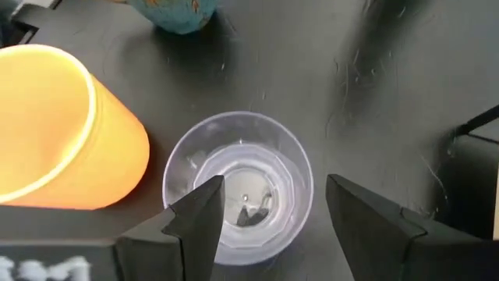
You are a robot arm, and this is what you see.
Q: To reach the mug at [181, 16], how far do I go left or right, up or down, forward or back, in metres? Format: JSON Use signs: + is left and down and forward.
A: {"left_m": 0.07, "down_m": -0.08, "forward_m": 0.14}
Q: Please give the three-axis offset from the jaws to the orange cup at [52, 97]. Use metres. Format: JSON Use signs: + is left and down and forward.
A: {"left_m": 0.15, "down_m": -0.02, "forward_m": 0.07}
